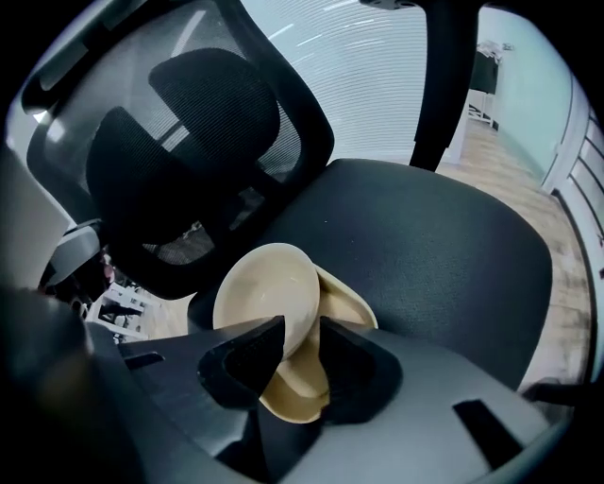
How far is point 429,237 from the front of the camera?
118 millimetres

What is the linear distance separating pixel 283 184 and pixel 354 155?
3.313 ft

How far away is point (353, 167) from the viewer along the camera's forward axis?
0.719 feet

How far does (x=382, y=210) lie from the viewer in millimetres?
159

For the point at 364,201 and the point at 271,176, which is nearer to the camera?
the point at 364,201

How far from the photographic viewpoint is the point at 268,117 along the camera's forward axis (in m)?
0.185

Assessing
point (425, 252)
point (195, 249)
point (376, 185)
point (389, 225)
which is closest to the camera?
point (425, 252)

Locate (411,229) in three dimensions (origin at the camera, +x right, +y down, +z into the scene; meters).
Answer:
(0.118, -0.016, 0.132)

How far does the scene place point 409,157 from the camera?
75.6 centimetres

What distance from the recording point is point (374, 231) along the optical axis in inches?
5.96

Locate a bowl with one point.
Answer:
[260,288]

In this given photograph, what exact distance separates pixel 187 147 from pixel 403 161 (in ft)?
3.889

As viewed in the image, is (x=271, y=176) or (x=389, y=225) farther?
(x=271, y=176)

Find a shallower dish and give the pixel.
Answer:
[347, 304]

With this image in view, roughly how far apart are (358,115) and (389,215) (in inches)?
39.46

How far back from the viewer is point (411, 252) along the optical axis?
0.396 ft

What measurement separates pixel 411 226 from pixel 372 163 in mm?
135

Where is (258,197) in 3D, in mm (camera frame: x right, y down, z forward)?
(-86, -90, 259)

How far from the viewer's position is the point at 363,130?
2.541ft
